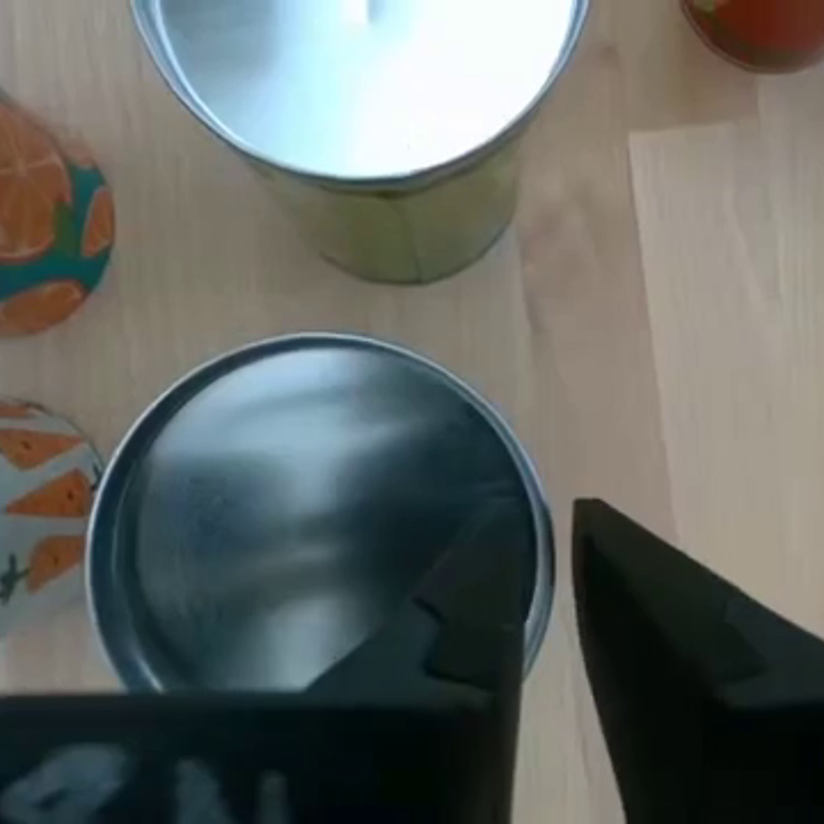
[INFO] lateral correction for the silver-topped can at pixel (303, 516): left
